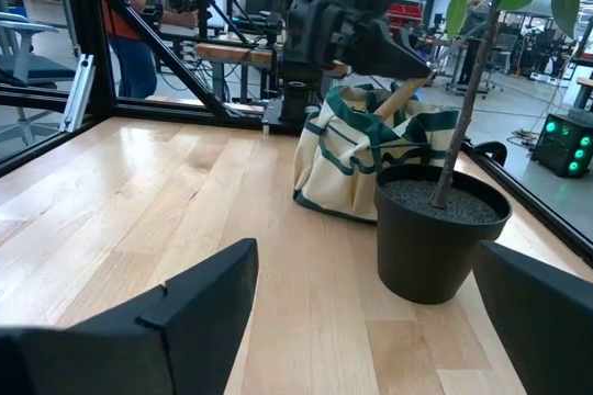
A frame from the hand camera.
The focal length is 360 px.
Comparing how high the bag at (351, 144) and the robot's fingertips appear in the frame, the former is higher.
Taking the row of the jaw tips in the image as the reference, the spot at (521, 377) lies below it.
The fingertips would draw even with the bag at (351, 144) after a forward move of 11 inches.
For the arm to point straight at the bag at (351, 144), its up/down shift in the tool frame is 1 inch down.
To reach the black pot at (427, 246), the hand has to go right.
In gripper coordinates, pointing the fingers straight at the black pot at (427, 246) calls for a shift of 2 inches to the right and 3 inches down.
